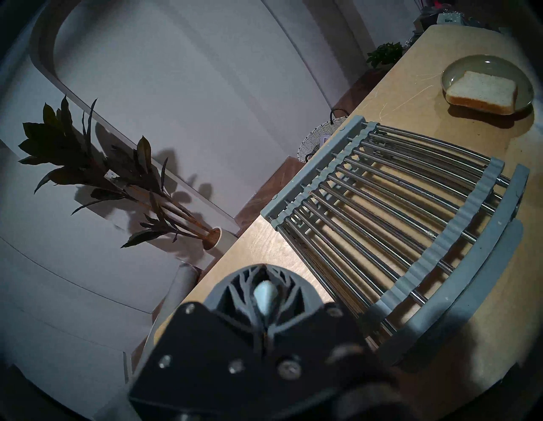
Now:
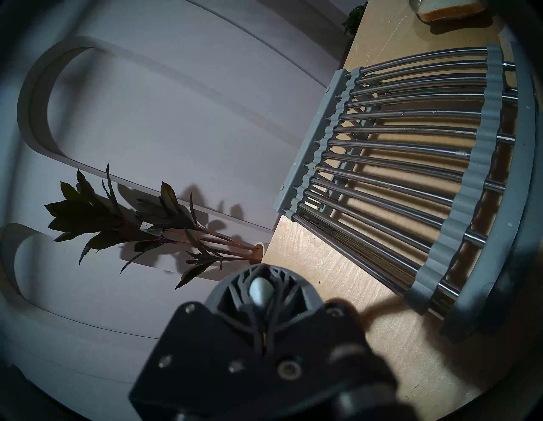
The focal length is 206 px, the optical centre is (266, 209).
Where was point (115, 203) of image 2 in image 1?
[88, 141]
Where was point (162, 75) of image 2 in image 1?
[181, 31]
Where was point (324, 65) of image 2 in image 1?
[335, 83]
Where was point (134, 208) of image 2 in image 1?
[105, 153]
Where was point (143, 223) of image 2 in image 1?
[109, 171]
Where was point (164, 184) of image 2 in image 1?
[143, 139]
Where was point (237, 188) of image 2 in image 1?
[215, 168]
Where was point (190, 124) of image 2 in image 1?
[190, 89]
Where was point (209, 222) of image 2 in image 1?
[175, 192]
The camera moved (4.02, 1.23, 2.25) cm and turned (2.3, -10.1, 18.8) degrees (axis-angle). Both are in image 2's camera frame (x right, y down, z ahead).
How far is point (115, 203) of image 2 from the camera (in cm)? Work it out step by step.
Same point in image 1: (88, 141)
Lens distortion: too large to triangulate
Depth ≈ 109.2 cm
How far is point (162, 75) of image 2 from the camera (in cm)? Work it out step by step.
Same point in image 1: (181, 31)
Lens distortion: too large to triangulate
Depth ≈ 131.0 cm
